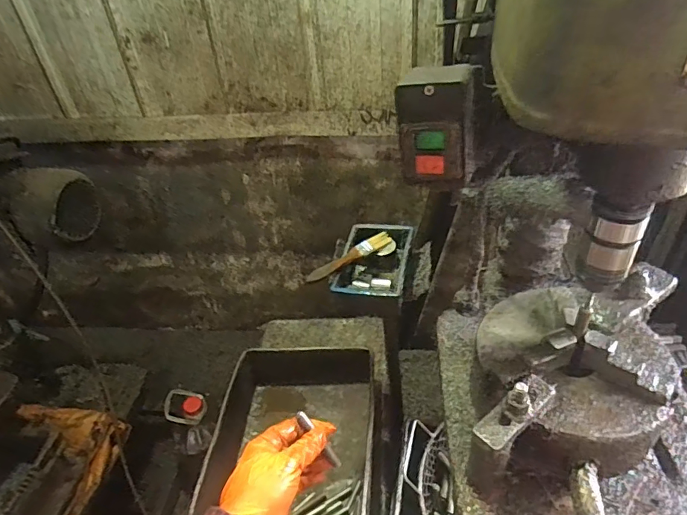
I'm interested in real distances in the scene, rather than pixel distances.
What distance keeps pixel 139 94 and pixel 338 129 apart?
564 mm

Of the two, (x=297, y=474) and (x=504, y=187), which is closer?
(x=297, y=474)

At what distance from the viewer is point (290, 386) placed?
1030mm

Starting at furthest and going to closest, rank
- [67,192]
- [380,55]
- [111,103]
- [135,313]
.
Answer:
[135,313]
[111,103]
[380,55]
[67,192]

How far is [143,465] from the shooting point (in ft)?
5.153

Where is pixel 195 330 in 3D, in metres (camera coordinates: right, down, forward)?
(-0.654, 0.320, 2.047)

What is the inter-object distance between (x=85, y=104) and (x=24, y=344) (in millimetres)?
670

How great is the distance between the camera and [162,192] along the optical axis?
155.7cm

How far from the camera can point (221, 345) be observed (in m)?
2.061

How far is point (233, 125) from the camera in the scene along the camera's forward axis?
1.322 metres

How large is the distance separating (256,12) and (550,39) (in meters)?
1.057

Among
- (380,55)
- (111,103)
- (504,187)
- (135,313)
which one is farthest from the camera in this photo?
(135,313)

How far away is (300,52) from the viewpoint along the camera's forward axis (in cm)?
116.7

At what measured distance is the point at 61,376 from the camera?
1303 millimetres

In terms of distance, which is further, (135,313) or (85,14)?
(135,313)

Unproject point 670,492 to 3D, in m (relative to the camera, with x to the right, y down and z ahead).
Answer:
(0.318, 0.228, 0.446)

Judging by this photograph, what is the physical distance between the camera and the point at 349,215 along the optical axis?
152.0 cm

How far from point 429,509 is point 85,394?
39.96 inches

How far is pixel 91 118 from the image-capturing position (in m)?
1.312

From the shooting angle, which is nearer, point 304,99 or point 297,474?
point 297,474

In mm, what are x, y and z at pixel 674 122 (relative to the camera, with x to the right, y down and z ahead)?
(170, -69, 236)

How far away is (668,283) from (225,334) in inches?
70.97

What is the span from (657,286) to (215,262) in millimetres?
1532
